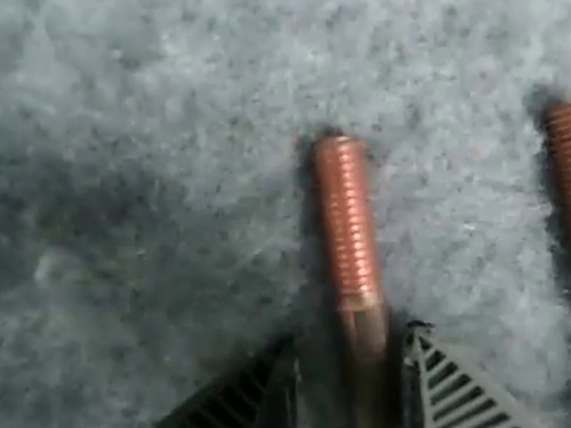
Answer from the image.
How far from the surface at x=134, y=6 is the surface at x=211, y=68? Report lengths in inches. approximately 0.6in
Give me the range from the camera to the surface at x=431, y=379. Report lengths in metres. approximately 0.109m
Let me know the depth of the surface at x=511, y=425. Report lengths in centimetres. approximately 9.8cm
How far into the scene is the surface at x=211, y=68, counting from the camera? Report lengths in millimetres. approximately 116mm
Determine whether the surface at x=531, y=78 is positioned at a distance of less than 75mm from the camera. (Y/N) N
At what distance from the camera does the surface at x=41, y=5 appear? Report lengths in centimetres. approximately 11.3cm
